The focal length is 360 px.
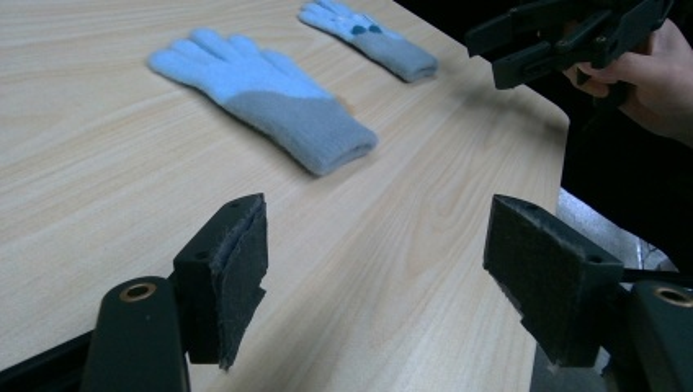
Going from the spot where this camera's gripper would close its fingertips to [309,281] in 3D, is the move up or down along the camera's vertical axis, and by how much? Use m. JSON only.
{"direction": "down", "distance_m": 0.029}

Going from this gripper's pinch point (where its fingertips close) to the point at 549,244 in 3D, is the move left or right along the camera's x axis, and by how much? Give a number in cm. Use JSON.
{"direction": "right", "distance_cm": 3.4}

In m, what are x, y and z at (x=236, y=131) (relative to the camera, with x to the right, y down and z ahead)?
(-0.060, -0.035, 0.192)

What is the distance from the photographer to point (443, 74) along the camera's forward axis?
35.2 centimetres

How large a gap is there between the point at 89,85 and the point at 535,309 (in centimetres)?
21.1

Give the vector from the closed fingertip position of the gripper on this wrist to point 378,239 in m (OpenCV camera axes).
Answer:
(0.006, 0.014, 0.065)

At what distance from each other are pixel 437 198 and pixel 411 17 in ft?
1.014

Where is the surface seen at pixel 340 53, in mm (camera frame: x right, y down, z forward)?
(-5, -121, 299)

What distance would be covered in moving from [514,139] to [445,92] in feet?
0.243

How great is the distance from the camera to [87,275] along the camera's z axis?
120 mm

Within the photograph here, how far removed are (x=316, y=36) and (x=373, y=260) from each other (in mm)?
217

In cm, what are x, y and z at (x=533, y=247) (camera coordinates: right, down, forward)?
(4.3, 1.2, 8.2)

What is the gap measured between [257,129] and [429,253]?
115 mm

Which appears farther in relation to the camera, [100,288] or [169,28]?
[169,28]

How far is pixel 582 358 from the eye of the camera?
0.071m

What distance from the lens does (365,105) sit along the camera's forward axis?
25.8 centimetres

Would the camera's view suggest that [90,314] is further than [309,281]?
No

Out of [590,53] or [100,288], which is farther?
[590,53]

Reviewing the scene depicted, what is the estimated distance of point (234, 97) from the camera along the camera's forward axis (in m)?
0.192

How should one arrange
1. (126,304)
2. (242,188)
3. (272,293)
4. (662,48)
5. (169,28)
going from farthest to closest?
(662,48) → (169,28) → (242,188) → (272,293) → (126,304)

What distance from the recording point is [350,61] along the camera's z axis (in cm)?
29.6

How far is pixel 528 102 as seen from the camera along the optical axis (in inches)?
15.43

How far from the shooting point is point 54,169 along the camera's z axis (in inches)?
5.54

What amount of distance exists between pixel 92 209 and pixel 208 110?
3.23 inches

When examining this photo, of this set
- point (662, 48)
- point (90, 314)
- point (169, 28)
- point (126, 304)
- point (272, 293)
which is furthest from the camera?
point (662, 48)

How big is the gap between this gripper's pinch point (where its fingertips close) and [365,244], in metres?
0.062

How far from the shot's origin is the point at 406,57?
0.306 m
